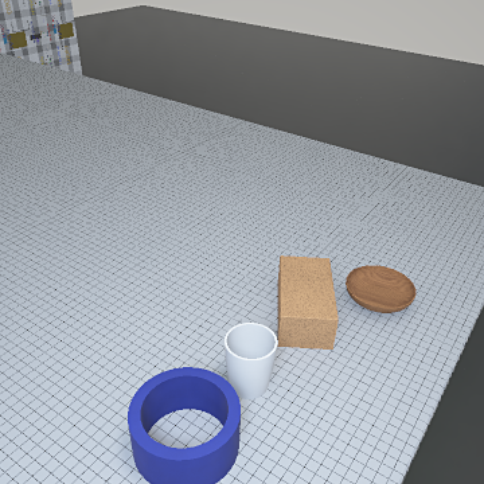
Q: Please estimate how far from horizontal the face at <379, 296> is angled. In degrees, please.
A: 0
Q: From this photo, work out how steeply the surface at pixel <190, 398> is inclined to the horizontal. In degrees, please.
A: 90
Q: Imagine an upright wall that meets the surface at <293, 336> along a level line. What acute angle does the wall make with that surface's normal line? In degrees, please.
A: 90
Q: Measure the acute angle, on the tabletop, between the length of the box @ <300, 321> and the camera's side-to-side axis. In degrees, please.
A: 87
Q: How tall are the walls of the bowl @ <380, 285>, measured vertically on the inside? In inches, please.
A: 0.7
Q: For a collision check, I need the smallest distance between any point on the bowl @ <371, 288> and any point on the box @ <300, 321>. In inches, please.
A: 0.9
